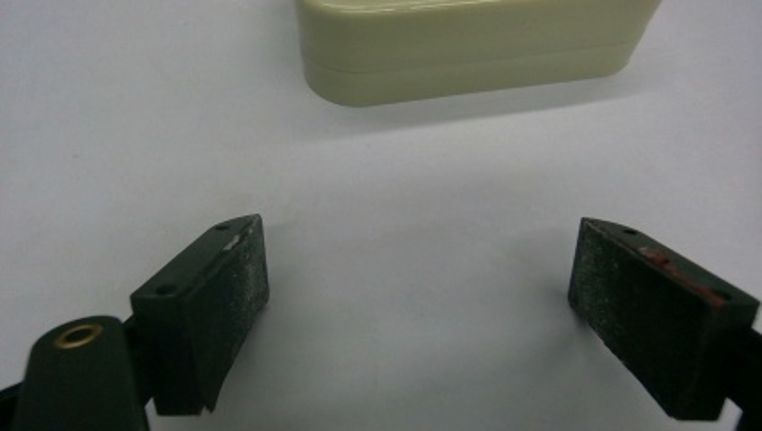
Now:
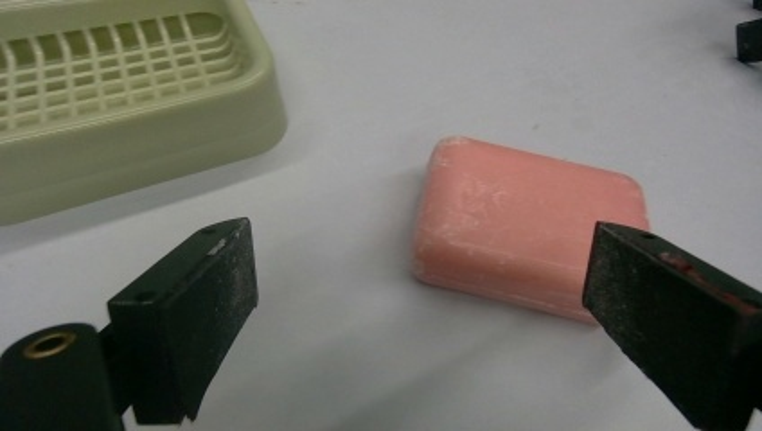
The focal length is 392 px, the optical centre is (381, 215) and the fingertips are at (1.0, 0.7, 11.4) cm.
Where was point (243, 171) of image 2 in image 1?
[583, 93]
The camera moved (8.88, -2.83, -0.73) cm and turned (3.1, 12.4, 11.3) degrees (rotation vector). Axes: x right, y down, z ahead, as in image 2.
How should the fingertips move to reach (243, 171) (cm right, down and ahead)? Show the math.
In image 1: (583, 93)
Lens distortion: small
With the camera's turn undone = (583, 93) rotated by (-3.1, -12.4, -11.3) degrees = (461, 98)
Parallax in x = 461 - 243 = 218 px
Pixels from centre = 461 - 381 = 80 px
Depth = (focal length × move right - pixels from centre × move ahead) / parallax = (392 × 8.88 - 80 × (-0.73)) / 218 = (3480.96 - (-58.4)) / 218 = 3539.36 / 218 = 16.2 cm
Right of the camera = (x - centre x) × depth / focal length = (243 - 381) × 16.2 / 392 = -5.7 cm
Down from the camera = (y - centre y) × depth / focal length = (171 - 215) × 16.2 / 392 = -1.8 cm
From the fingertips = (right, down, depth) - fingertips = (-5.7, -1.8, 16.2) - (1.0, 0.7, 11.4) = (-6.7, -2.5, 4.8) cm
Between the fingers? no
